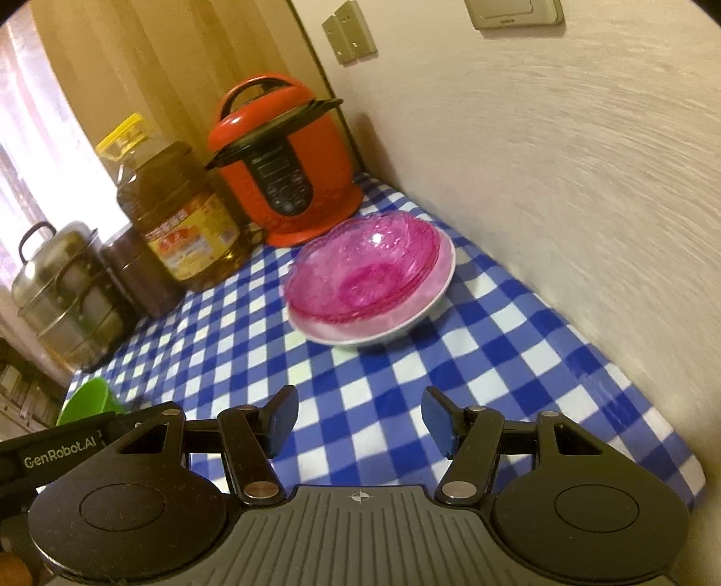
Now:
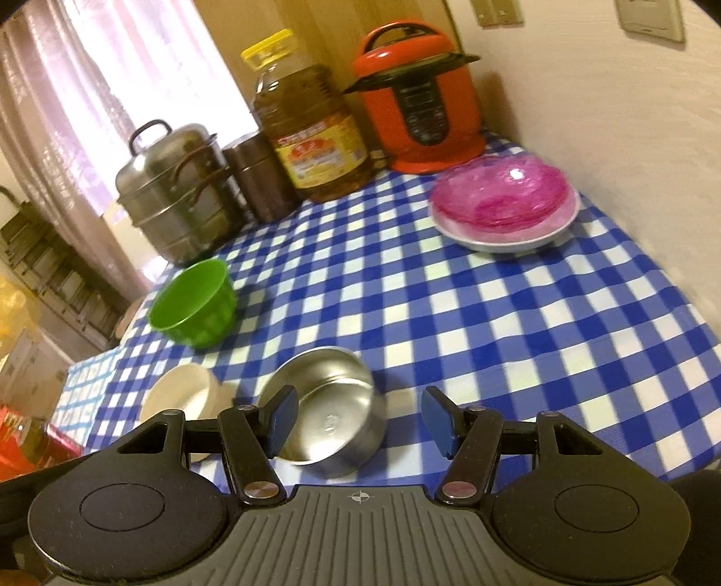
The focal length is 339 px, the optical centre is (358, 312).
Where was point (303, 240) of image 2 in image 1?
[183, 340]
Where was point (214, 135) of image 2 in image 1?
[95, 231]
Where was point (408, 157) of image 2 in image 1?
[279, 229]
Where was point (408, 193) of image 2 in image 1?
[279, 272]
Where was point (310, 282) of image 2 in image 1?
[186, 393]
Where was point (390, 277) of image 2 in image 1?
[255, 385]
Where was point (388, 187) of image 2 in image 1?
[261, 267]
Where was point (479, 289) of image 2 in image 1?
[342, 394]
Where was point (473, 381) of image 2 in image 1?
hidden
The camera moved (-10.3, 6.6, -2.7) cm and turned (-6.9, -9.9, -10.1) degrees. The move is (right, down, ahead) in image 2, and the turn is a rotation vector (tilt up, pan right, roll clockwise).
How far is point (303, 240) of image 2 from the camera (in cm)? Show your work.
Match in image 1: (183, 340)
Lens distortion: too large to triangulate
Depth by eye ≈ 58.3 cm
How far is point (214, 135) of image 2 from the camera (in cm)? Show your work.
Match in image 1: (95, 231)
Lens distortion: too large to triangulate
Depth by eye ≈ 63.3 cm
